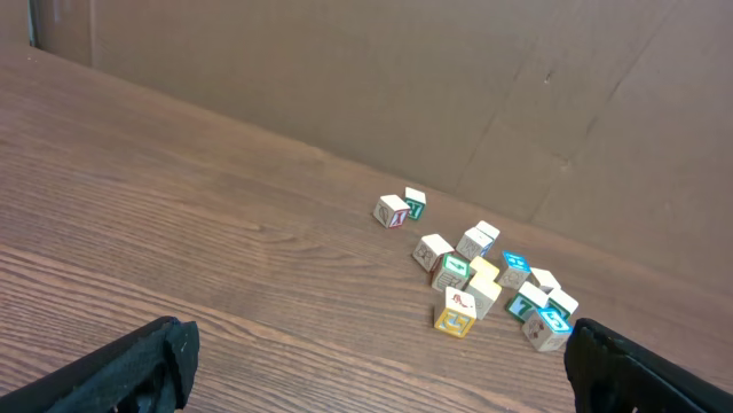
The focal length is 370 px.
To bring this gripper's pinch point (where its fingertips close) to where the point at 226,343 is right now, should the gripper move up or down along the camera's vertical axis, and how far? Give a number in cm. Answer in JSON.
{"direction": "down", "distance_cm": 6.5}

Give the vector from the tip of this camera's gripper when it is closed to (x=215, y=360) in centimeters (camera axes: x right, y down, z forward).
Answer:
(-10.3, 7.2, 15.9)

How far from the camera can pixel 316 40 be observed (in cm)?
55.6

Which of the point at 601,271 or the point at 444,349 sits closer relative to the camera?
the point at 444,349

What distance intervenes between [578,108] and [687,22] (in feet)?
0.53

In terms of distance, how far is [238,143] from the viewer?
0.53 metres

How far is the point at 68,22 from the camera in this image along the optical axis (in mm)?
584

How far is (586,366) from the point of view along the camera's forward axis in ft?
0.28

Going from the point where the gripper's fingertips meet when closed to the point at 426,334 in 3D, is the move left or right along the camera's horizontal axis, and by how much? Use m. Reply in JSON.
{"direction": "right", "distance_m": 0.055}

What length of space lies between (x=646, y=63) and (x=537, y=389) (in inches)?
18.83

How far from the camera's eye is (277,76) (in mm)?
587

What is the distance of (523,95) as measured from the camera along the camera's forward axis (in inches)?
21.95

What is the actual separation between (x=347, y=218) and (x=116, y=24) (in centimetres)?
49.0

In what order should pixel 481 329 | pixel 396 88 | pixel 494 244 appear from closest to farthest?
1. pixel 481 329
2. pixel 494 244
3. pixel 396 88

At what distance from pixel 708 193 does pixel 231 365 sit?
2.459 feet

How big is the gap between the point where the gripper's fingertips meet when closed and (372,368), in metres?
0.22

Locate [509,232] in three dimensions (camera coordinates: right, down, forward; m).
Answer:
(0.225, 0.040, 0.593)

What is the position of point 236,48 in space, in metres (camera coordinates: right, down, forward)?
(-0.204, -0.246, 0.575)

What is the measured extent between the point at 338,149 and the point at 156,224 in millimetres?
342

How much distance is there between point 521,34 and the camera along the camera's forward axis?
20.46 inches

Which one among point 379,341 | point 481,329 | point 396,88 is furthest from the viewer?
point 396,88

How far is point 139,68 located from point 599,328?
721 mm

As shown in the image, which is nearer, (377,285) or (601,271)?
(377,285)

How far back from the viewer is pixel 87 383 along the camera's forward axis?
62 mm

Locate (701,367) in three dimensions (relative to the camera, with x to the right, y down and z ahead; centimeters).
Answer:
(40.7, 19.5, 45.0)

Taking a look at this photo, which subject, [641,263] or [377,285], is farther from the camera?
[641,263]

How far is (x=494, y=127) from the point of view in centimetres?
58.5
